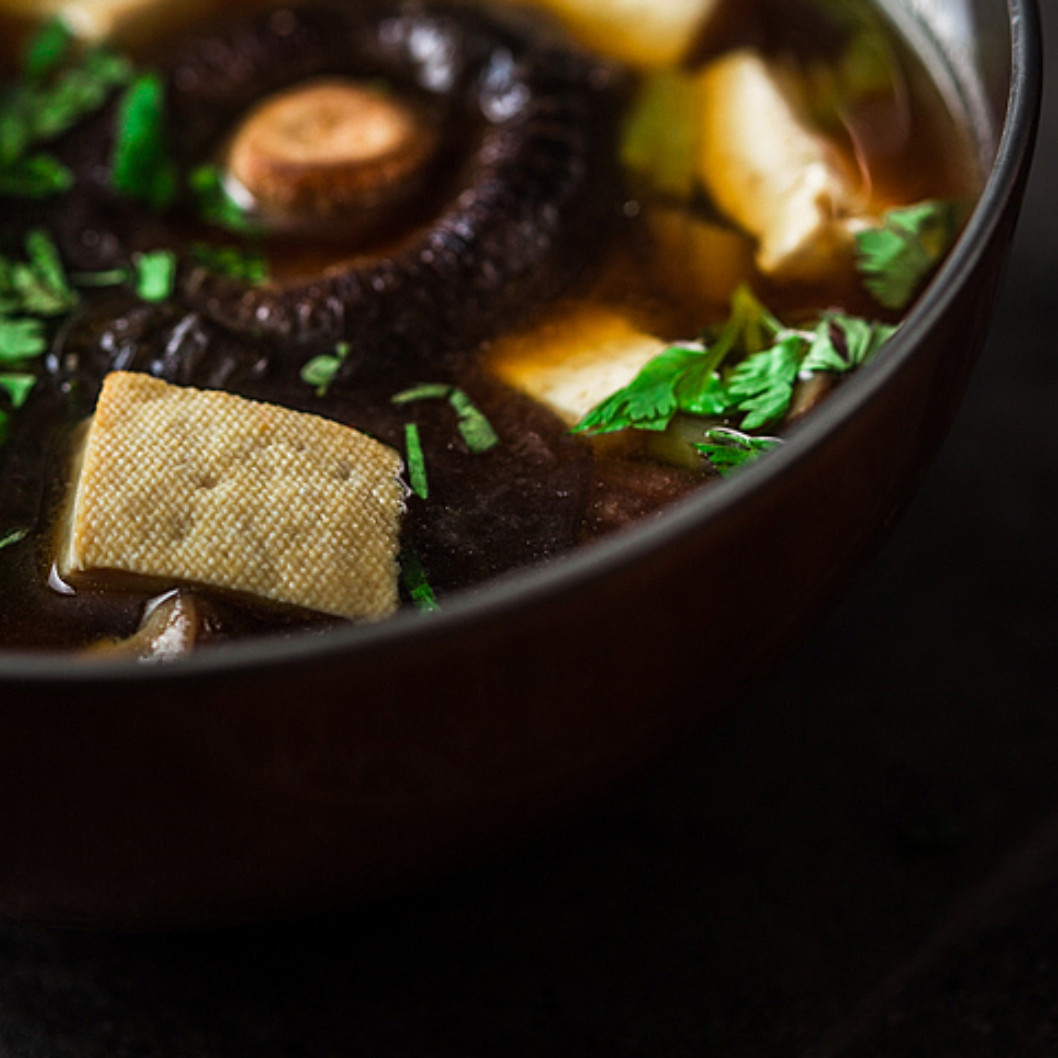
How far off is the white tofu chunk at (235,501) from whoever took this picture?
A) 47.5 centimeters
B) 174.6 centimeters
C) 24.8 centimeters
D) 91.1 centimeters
C
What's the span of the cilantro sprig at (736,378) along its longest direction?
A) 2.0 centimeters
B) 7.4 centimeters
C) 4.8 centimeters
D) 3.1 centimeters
D
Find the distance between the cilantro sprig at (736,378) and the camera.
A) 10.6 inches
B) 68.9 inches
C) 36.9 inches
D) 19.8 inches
A
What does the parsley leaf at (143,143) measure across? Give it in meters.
0.006 meters
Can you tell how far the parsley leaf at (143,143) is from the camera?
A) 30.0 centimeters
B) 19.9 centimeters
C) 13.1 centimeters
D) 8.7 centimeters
A
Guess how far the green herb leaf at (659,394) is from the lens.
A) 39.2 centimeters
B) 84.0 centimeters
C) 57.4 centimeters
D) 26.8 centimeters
D
